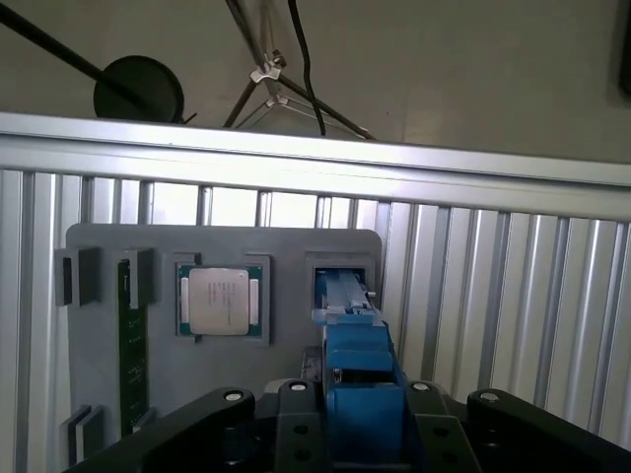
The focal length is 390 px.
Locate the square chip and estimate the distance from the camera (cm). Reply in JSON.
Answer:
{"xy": [222, 301], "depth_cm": 24.0}

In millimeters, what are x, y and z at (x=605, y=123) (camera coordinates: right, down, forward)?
(784, -320, 1041)

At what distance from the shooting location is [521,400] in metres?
0.101

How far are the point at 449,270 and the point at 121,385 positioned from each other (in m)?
0.222

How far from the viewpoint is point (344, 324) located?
13.3 cm

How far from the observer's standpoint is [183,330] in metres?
0.246

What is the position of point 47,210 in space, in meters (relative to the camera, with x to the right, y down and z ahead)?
(-0.180, -0.021, 0.261)

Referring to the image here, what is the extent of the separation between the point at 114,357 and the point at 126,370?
0.041 feet

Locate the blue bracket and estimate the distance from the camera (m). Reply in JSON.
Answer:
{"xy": [355, 345], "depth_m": 0.120}

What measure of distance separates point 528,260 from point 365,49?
0.933m

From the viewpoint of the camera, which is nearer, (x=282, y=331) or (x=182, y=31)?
(x=282, y=331)

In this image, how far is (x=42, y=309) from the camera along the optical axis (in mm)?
260

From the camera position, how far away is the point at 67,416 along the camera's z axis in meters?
0.260

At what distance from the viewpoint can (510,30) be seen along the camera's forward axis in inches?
40.92

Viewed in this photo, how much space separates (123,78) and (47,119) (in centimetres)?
88.0

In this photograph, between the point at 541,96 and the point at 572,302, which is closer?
the point at 572,302

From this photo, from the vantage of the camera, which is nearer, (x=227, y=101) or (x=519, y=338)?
(x=519, y=338)

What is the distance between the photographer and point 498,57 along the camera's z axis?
3.408ft

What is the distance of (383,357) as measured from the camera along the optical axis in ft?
0.376
